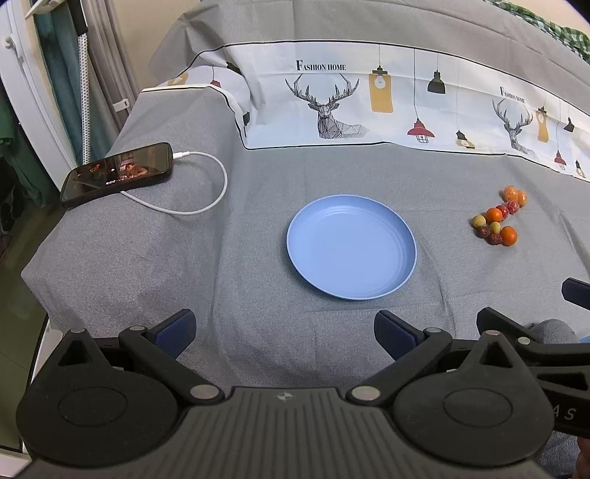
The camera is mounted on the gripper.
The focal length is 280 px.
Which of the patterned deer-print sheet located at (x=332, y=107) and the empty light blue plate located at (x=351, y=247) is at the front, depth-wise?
the empty light blue plate
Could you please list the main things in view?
Plate, phone, white cable, small fruit-like items, cloths, gripper
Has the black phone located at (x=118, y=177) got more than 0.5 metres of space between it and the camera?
no
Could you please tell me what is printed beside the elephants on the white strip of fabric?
The animals printed on the white strip are deer rather than elephants, and hanging lamps are printed beside them.
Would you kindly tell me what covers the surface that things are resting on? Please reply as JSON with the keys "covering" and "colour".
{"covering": "cloth", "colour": "grey"}
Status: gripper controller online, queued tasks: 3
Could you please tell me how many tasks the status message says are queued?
The status message says that 3 tasks are queued.
